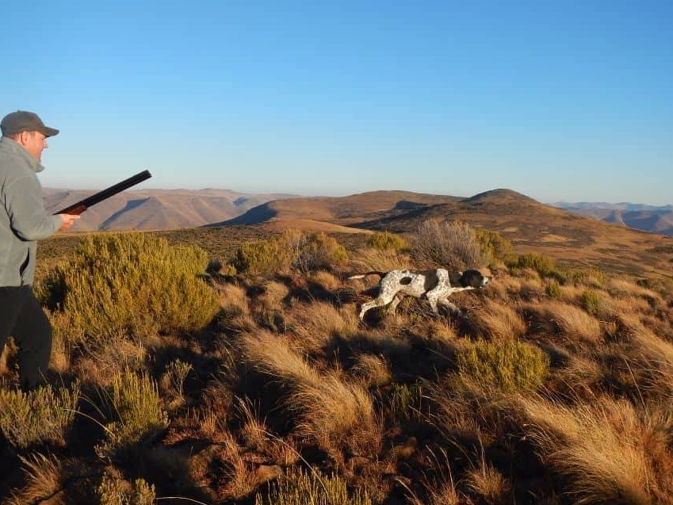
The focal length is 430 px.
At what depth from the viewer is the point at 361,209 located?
78.0 meters

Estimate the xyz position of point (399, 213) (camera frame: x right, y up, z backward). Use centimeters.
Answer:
(826, 522, -5798)

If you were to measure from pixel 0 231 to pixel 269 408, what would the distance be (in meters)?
2.19

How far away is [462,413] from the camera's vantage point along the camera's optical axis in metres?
3.00

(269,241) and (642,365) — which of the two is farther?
(269,241)

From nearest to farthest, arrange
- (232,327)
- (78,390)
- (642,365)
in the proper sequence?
1. (78,390)
2. (642,365)
3. (232,327)

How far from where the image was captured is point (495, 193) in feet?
226

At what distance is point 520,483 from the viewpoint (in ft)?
8.07

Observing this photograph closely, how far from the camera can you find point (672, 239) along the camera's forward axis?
4438 centimetres

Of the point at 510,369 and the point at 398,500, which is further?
the point at 510,369

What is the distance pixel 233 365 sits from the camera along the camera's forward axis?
13.2 ft

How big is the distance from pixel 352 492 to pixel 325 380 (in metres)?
1.08

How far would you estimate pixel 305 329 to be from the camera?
4.81 m

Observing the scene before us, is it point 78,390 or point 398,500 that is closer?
point 398,500

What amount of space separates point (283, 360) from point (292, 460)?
112cm

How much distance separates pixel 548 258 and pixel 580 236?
3410cm

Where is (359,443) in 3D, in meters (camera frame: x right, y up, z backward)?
(0.14, -1.20, -2.82)

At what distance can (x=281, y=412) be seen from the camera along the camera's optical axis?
3284 mm

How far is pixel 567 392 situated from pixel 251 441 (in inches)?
96.6

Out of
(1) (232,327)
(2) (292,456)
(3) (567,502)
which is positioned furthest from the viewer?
(1) (232,327)

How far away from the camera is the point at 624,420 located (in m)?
2.81

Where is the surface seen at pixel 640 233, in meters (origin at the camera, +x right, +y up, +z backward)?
(32.23, 2.09, -47.28)

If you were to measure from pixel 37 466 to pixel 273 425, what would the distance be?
4.66 feet
